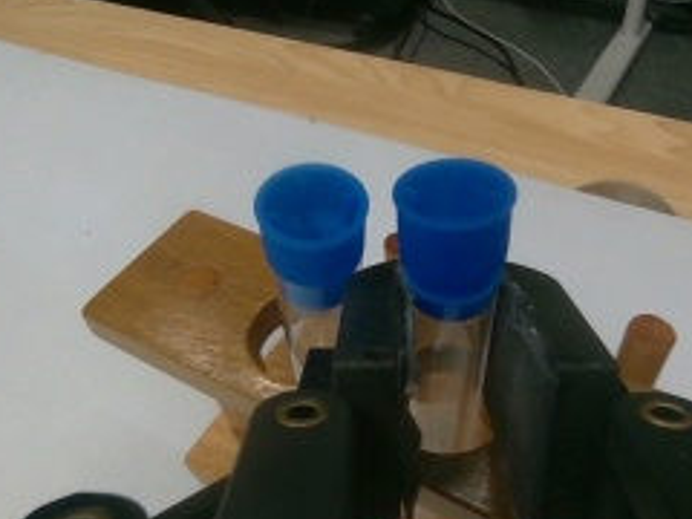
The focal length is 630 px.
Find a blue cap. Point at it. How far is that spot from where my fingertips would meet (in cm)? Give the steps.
Where the fingertips would meet: pixel (434, 321), depth: about 11.2 cm
Blue cap: pixel (457, 191), depth: about 7.2 cm
Ahead = object depth - fingertip depth = 7.2 - 11.2 = -4.0 cm
Right of the fingertips: about -0.1 cm
Down from the fingertips: about -1.7 cm
Distance = sqrt(ahead^2 + right^2 + down^2) = sqrt((-4.0)^2 + (-0.1)^2 + (-1.7)^2) = 4.3 cm
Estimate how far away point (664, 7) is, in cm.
161.5
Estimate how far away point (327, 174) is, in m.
0.09
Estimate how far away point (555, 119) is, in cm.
33.7
